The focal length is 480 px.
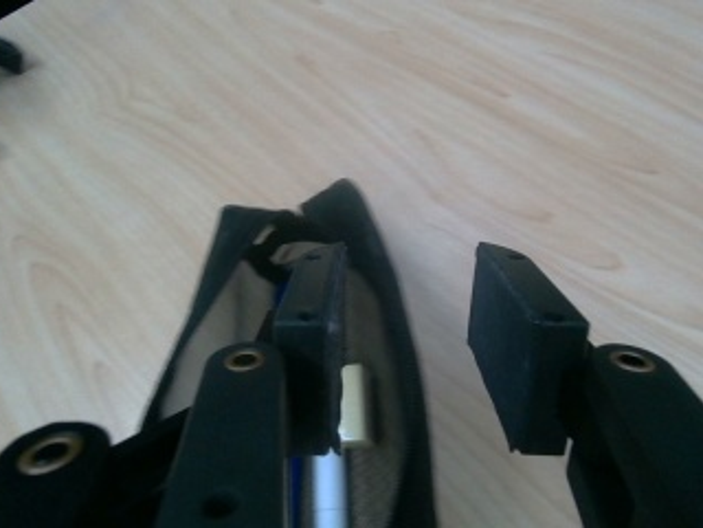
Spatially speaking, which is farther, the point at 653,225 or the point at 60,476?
the point at 653,225

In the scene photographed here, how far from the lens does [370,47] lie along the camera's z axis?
34.3 centimetres

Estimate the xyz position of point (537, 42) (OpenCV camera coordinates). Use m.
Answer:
(0.126, -0.150, 0.321)

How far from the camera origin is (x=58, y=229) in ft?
0.993

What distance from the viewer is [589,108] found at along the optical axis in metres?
0.286

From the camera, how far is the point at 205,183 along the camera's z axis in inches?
11.89

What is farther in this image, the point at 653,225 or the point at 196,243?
the point at 196,243

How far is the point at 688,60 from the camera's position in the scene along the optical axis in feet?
0.963

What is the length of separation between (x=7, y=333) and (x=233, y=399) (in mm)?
274

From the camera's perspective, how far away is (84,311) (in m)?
0.270

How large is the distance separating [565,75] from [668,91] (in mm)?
60

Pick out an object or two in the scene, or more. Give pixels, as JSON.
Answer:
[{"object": "silver-blue pen", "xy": [321, 489]}, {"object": "pouch", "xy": [227, 298]}]

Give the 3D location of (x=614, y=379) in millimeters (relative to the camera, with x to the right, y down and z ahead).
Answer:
(36, 16, 65)

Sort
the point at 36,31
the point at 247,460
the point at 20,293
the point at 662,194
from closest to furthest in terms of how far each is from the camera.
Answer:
the point at 247,460
the point at 662,194
the point at 20,293
the point at 36,31

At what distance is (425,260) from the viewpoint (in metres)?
0.252

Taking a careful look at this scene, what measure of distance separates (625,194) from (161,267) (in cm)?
26.1

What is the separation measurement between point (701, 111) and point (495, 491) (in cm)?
24.7

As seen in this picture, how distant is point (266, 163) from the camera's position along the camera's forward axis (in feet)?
0.993
